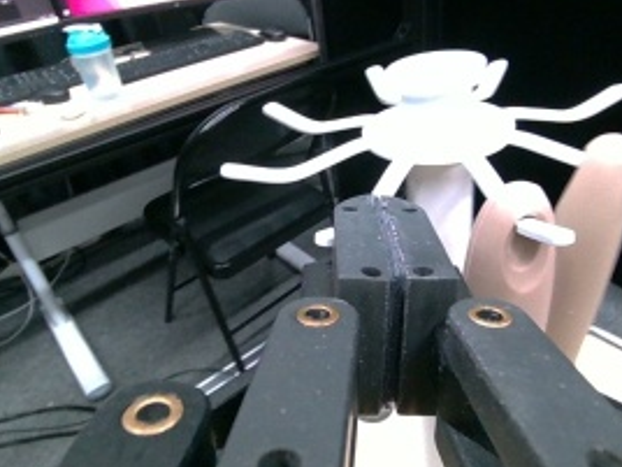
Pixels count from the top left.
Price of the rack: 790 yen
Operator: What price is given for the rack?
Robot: 790 yen
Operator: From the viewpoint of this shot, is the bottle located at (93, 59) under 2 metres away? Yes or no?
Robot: yes
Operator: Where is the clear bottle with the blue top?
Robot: It is on the desk, next to a black keyboard.
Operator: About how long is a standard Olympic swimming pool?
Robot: An Olympic swimming pool is 50 metres long.
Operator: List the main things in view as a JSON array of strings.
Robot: ["black gripper", "white rack with several curved arms", "folding chair", "desk", "keyboard", "bottle", "pinkish-beige objects"]
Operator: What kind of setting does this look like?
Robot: It looks like an indoor workspace with a desk and a grey floor.
